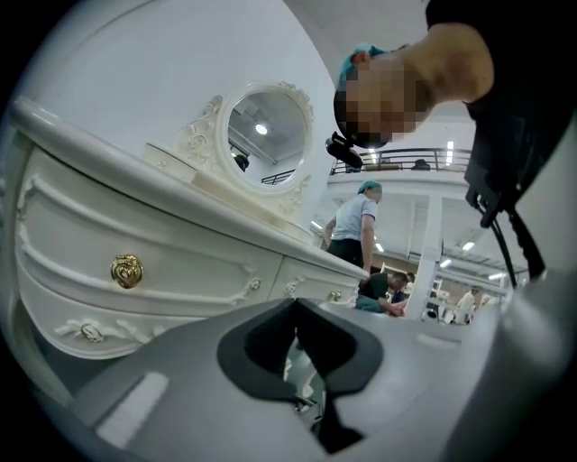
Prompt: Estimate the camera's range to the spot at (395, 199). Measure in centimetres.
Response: 225.2cm

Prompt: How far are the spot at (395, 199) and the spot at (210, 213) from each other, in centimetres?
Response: 307.4cm

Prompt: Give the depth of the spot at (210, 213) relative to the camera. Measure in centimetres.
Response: 12.2cm

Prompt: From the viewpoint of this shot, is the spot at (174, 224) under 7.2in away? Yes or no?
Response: yes

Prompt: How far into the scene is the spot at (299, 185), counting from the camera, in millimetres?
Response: 715mm

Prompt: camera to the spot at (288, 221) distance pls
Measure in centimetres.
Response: 56.6cm

